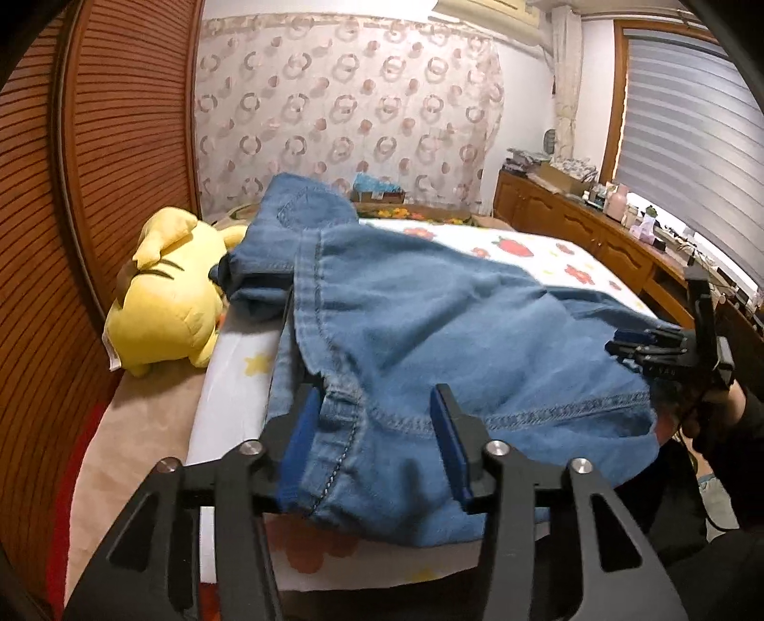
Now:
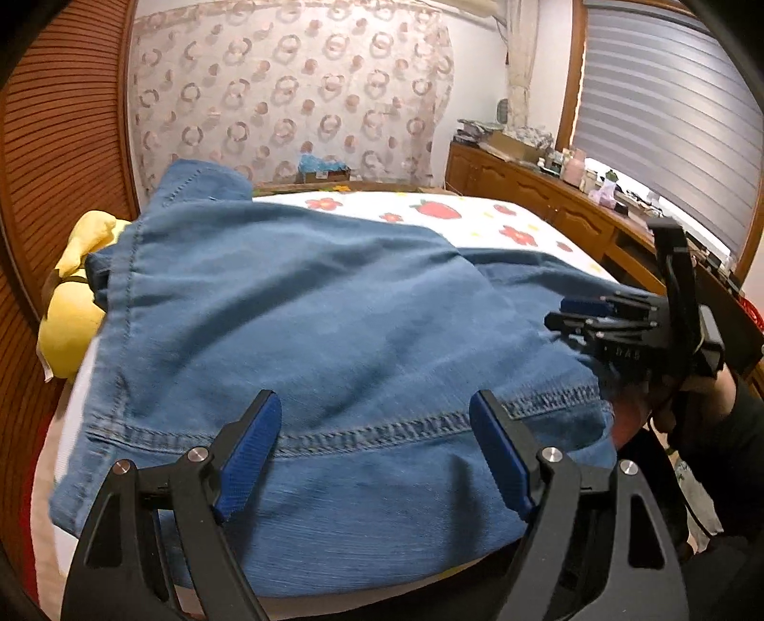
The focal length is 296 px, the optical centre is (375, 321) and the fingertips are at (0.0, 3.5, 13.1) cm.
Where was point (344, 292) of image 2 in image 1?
[483, 316]
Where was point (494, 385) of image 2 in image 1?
[590, 388]
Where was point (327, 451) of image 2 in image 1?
[502, 429]
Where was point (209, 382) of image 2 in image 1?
[414, 378]
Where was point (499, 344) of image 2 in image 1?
[589, 360]
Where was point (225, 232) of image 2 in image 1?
[389, 255]
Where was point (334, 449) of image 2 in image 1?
[505, 427]
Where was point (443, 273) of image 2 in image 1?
[544, 307]
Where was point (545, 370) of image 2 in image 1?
[617, 380]
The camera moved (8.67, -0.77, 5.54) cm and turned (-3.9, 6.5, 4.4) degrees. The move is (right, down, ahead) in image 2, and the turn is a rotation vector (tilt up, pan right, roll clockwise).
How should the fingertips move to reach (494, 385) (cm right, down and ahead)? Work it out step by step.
Match in image 1: (590, 388)
Lens distortion: too large to triangulate
Estimated depth ≈ 15.2 cm
Right of the camera ≈ 6.6 cm
Down from the camera ≈ 3.6 cm
Offset = (right, down, depth) - fingertips = (6.6, 3.6, 15.2) - (0.0, 3.5, 13.1) = (6.6, 0.1, 2.1) cm
If I closed now, would that point be between the fingertips? no
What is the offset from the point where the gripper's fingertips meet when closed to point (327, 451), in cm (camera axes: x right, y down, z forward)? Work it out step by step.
Match in image 1: (502, 429)
Lens distortion: too large to triangulate
Estimated depth ≈ 12.3 cm
Right of the camera ≈ -2.2 cm
Down from the camera ≈ 5.9 cm
Offset = (right, down, depth) - fingertips = (-2.2, 5.9, 12.3) - (0.0, 3.5, 13.1) = (-2.2, 2.4, -0.8) cm
If I closed now, would that point be between the fingertips? no
